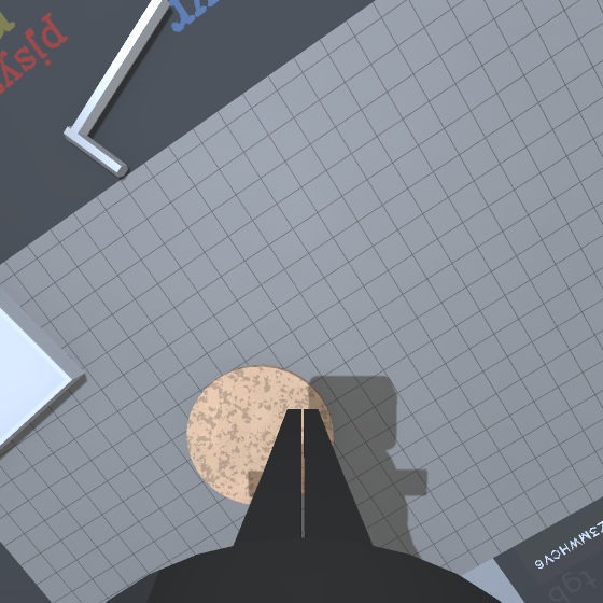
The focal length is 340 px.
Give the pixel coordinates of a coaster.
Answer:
(246, 425)

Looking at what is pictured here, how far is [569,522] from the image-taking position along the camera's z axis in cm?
21.6

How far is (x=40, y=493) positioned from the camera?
0.213m

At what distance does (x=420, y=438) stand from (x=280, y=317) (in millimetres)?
114

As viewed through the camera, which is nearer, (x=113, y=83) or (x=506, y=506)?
(x=113, y=83)

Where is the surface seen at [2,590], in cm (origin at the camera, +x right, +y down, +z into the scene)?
(-19.5, 18.9, 22.2)

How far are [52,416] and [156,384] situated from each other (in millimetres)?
67

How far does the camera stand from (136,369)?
20.3cm

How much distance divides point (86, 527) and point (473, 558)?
24.8 centimetres

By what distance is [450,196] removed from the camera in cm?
19.0

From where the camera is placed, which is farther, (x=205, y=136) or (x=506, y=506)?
(x=506, y=506)

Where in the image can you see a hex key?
(111,86)

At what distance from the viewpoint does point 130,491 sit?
212 millimetres

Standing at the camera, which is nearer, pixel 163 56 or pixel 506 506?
pixel 163 56

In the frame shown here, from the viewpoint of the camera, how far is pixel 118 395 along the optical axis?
0.205 metres

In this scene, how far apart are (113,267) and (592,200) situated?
0.274 m

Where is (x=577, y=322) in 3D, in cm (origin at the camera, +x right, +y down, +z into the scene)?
(16.2, 1.2, 19.9)

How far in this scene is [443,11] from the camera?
0.586 ft

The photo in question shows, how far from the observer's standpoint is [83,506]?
0.701ft
